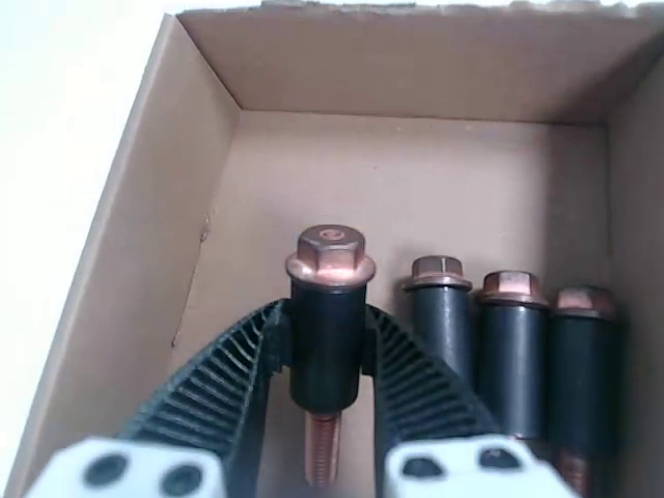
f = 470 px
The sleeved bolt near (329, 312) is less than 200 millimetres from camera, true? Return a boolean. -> true
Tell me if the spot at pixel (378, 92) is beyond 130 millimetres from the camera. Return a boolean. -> true
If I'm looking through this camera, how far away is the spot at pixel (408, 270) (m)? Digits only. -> 0.167
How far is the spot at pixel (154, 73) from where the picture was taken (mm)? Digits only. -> 149
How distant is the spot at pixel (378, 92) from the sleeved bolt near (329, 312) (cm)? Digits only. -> 9.5
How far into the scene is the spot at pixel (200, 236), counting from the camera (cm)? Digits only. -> 18.3
